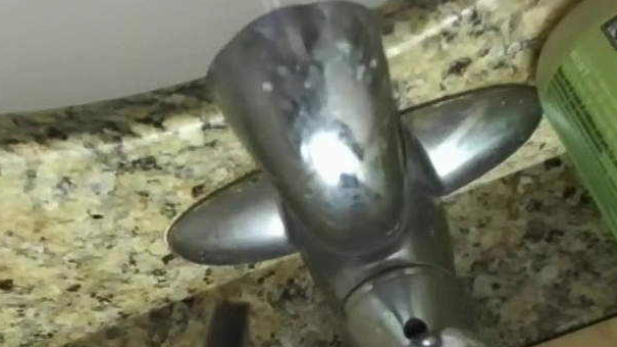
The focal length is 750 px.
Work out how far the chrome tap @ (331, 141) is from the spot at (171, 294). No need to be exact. 20 centimeters or so.
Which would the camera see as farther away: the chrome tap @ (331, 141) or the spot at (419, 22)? I think the spot at (419, 22).
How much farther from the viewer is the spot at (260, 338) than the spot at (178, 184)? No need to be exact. The spot at (260, 338) is 4 centimeters farther back.
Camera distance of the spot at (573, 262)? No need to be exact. Depth: 31 centimeters.
